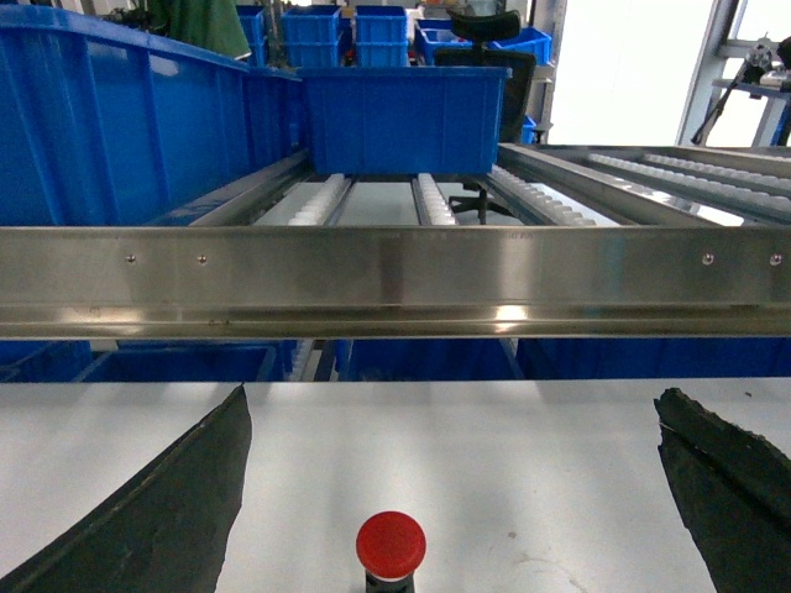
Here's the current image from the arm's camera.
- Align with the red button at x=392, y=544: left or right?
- left
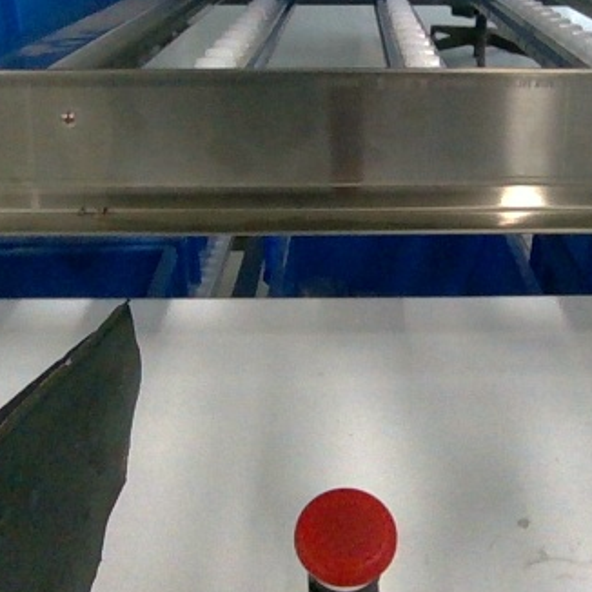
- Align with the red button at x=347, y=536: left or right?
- left
